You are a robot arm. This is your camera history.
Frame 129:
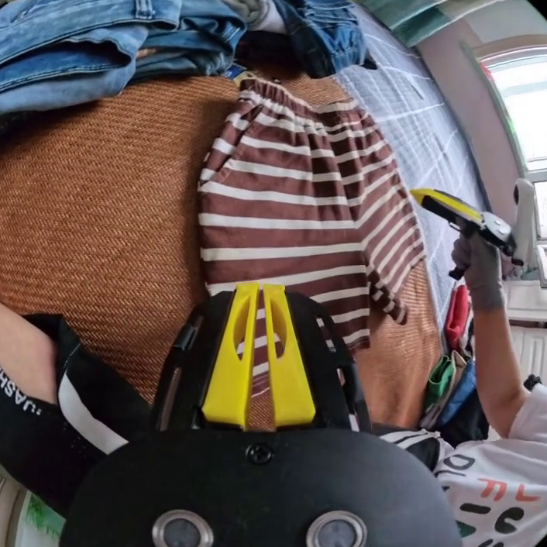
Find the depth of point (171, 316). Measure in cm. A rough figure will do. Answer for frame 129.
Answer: Approx. 24 centimetres
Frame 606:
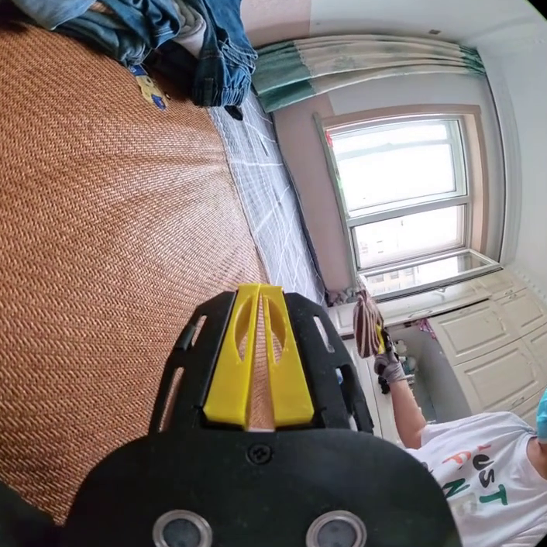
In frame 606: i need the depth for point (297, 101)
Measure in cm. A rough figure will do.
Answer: Approx. 179 centimetres
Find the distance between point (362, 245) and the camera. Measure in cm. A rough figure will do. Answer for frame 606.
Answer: Approx. 310 centimetres
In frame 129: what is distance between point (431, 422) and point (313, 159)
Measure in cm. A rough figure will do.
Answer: Approx. 105 centimetres
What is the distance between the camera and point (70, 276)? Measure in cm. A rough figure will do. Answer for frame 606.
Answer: Approx. 13 centimetres
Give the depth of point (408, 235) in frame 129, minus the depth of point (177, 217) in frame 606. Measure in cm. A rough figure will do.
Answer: 24 centimetres
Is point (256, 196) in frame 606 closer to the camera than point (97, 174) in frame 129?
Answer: No
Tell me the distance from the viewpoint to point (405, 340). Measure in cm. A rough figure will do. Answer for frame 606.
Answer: Approx. 224 centimetres
